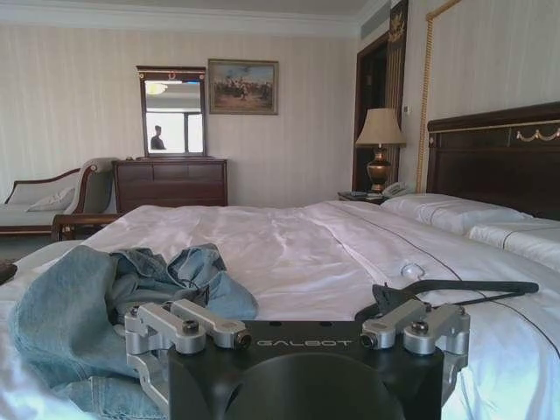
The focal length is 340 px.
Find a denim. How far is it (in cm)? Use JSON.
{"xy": [63, 319], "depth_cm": 58.1}
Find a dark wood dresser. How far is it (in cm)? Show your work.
Location: (187, 181)
Opposite edges: (116, 186), (226, 179)
Apparent size = √((226 − 116)² + (186 − 179)²) = 110 px
Actual size ≈ 112.9 cm
Distance from the camera = focal length × actual size ÷ apparent size = 340 × 112.9 ÷ 110 = 349.0 cm
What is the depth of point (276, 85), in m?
4.01
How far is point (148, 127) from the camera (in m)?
3.86
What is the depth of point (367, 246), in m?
1.19
